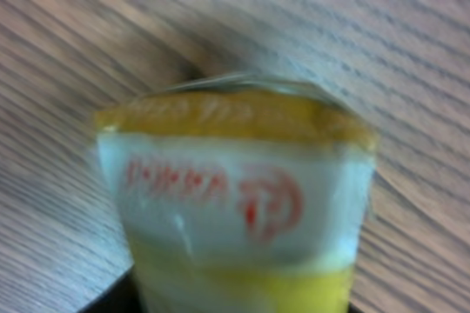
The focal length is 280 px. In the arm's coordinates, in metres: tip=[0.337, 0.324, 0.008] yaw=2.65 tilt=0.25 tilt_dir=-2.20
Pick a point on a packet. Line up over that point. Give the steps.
Packet: pixel (236, 152)
Where the gripper would land: (217, 238)
Offset right in the image ~ 0.005 m
Offset up in the image ~ 0.037 m
Image right, in the arm's axes = (cos(yaw), sin(yaw)) = (cos(2.65), sin(2.65)) = (-0.882, 0.472)
Image up, in the arm's axes = (-sin(yaw), cos(yaw)) = (-0.472, -0.882)
Move = offset right * image right + offset up * image up = 0.005 * (-0.882, 0.472) + 0.037 * (-0.472, -0.882) = (-0.022, -0.030) m
New position = tip + move = (0.337, 0.324) + (-0.022, -0.030) = (0.315, 0.294) m
Length of the move = sqrt((-0.022)**2 + (-0.030)**2) = 0.037 m
Lined up before moving (within 0.02 m)? 0.037 >= 0.02, so no
